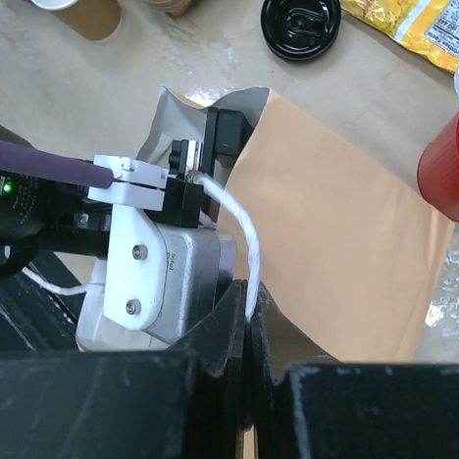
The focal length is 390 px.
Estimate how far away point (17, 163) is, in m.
0.092
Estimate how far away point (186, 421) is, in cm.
3.6
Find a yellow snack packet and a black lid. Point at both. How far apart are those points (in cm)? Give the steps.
Yellow snack packet: pixel (442, 29), depth ≈ 40.8 cm
Black lid: pixel (300, 28), depth ≈ 44.4 cm
Gap across the image ≈ 14.9 cm
Depth gap = 44.4 − 40.8 = 3.6 cm
Distance = √(gap across the image² + depth gap²) = √(14.9² + 3.6²) = 15.3 cm
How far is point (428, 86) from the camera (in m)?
0.433
